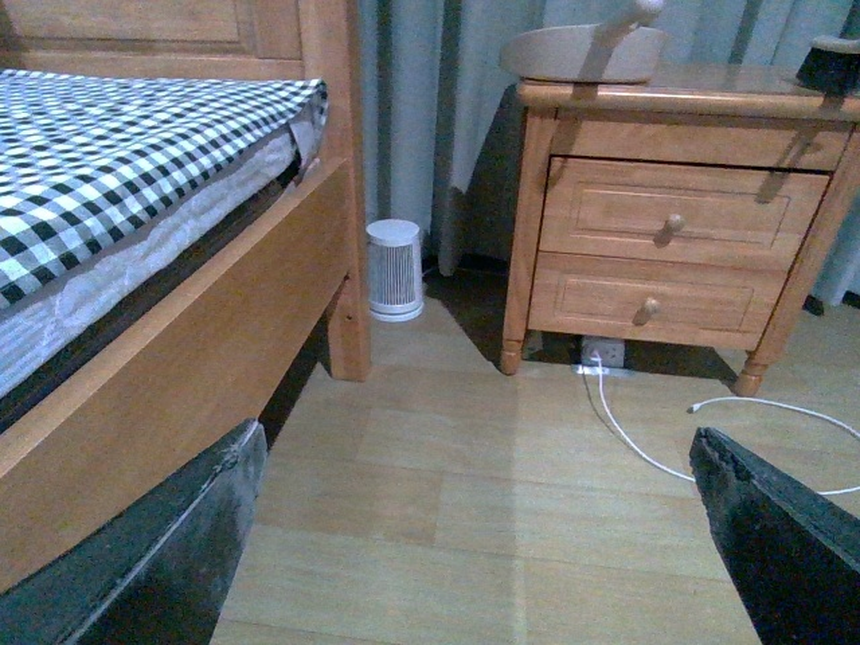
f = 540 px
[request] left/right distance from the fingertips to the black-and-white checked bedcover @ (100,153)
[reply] left 231 millimeters
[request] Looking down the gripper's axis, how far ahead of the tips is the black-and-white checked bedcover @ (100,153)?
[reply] 293 millimeters
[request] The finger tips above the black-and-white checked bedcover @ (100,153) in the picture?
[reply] no
